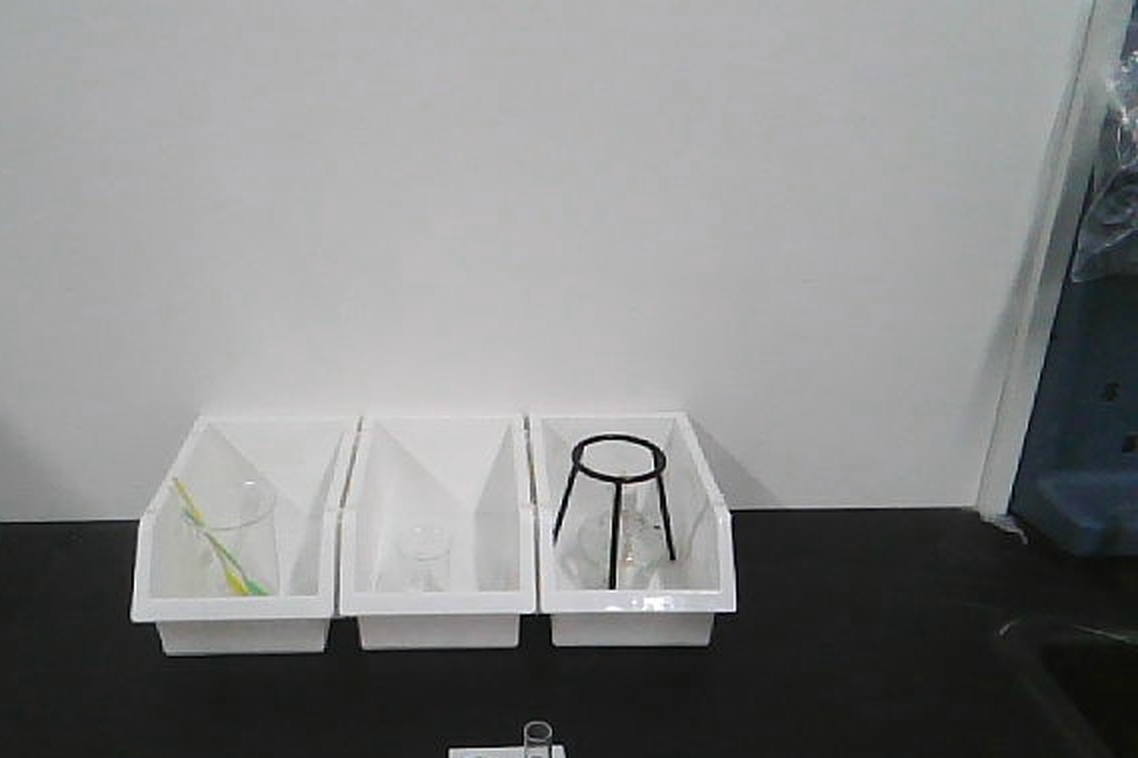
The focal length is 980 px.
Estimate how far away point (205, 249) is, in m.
0.883
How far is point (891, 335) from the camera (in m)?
0.942
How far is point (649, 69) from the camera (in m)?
0.831
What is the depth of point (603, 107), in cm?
83.9
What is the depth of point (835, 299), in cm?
92.1
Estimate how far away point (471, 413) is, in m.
0.955
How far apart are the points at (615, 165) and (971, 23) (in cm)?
31.6
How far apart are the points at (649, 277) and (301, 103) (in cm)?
34.2
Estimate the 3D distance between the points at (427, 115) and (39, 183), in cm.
34.6
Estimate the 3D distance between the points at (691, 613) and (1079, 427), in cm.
45.8
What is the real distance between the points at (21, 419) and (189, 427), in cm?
16.3
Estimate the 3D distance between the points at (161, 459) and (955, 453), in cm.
79.5
